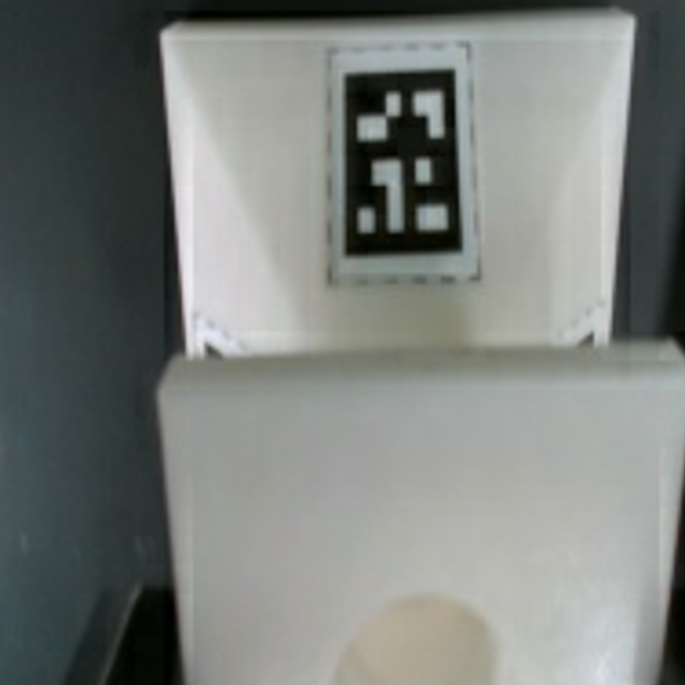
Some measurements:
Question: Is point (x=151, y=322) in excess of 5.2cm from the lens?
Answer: yes

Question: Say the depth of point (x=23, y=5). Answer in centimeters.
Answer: It's about 11.5cm away.

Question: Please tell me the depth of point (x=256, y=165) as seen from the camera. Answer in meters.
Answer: Close to 0.110m.

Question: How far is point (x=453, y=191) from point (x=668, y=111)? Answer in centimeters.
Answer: Roughly 4.6cm.

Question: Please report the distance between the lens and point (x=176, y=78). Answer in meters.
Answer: Approximately 0.109m.

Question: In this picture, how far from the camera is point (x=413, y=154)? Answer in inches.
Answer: Roughly 4.2in.

